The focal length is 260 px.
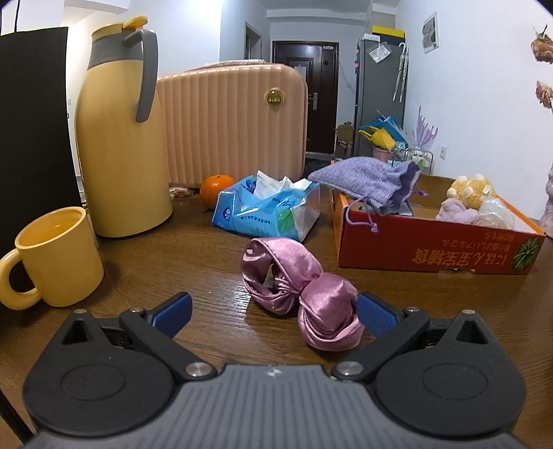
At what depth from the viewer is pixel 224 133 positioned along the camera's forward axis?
0.420 meters

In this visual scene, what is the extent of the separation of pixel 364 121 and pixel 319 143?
1942 mm

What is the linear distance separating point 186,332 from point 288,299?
0.299 feet

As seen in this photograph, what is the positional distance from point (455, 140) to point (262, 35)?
11.529 ft

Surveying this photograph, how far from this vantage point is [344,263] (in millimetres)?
281

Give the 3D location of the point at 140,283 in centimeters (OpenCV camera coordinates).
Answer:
(-14.4, 5.6, 24.8)

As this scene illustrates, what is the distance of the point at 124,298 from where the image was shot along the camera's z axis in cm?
22.5

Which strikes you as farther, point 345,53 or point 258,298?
point 345,53

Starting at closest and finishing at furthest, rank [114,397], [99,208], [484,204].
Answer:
[114,397]
[484,204]
[99,208]

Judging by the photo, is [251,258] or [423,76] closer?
[251,258]

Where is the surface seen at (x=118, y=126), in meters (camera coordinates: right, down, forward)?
(-0.198, -0.132, 0.263)

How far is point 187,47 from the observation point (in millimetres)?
2127

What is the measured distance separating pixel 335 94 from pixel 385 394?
477.3cm

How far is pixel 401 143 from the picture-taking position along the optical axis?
2.020 meters

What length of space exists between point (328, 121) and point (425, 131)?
2.683 metres

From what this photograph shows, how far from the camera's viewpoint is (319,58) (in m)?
3.755

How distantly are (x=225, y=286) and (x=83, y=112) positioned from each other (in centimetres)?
29.3

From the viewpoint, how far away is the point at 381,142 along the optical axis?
2.314m

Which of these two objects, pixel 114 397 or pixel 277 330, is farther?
pixel 277 330

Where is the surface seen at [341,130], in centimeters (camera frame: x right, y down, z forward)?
(108.6, -164.2, 392.2)

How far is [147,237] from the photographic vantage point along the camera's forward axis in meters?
0.334

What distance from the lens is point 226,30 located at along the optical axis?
213.3cm

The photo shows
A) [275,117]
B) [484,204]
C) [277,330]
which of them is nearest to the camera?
[277,330]
